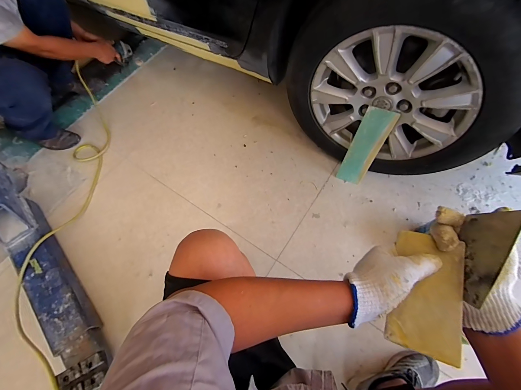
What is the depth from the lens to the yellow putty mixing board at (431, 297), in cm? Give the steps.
Edges: (429, 235), (414, 351)
True size across the view ≈ 16.5 cm
Apparent size = √((429 − 414)² + (351 − 235)²) = 117 px
Focal length ≈ 240 px
Depth = focal length × true size / apparent size = 240 × 16.5 / 117 = 33.8 cm
